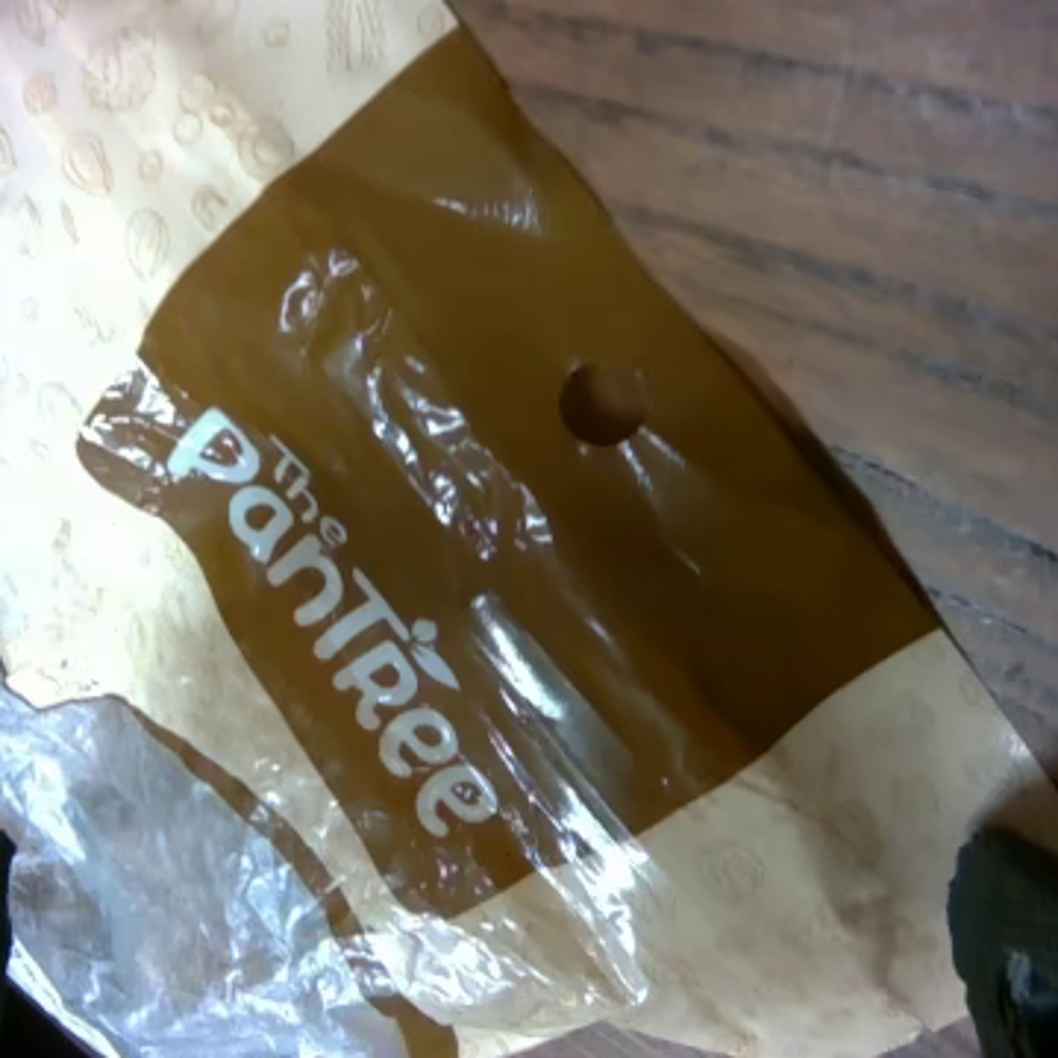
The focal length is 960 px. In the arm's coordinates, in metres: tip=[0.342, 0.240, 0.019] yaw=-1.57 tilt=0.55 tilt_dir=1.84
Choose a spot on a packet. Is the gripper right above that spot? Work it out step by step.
Packet: pixel (357, 495)
Where the gripper would land: (545, 813)
Gap right in the picture ≈ -0.027 m
Gap up in the picture ≈ 0.028 m
Picture right, in the arm's axes = (cos(yaw), sin(yaw)) = (cos(-1.57), sin(-1.57)) = (0.001, -1.000)
Picture up, in the arm's axes = (-sin(yaw), cos(yaw)) = (1.000, 0.001)
Move = gap right × picture right + gap up × picture up = -0.027 × (0.001, -1.000) + 0.028 × (1.000, 0.001) = (0.028, 0.027) m
Goal = tip + move = (0.342, 0.240) + (0.028, 0.027) = (0.370, 0.267) m
Length of the move = √(0.028² + 0.027²) = 0.039 m
Lined up (within 0.02 m)? 0.039 ≥ 0.02, so no
